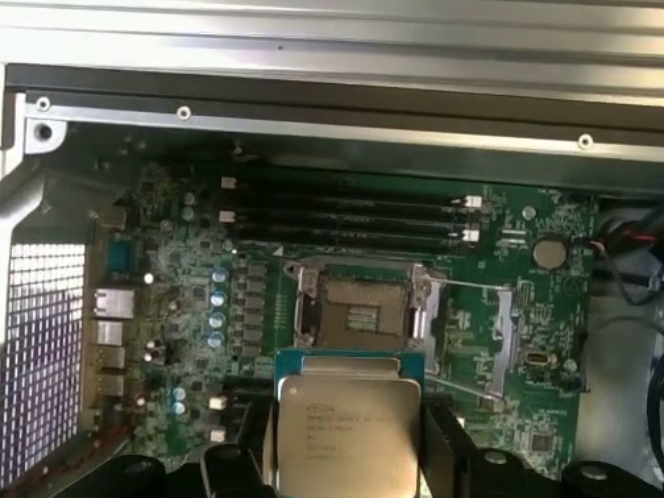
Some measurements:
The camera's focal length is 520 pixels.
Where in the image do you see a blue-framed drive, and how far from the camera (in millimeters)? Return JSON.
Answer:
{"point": null, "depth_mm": null}
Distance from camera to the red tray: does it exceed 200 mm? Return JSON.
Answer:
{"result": null}
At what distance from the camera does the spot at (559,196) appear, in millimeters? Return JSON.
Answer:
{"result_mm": 338}
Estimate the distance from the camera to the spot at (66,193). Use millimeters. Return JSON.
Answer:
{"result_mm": 222}
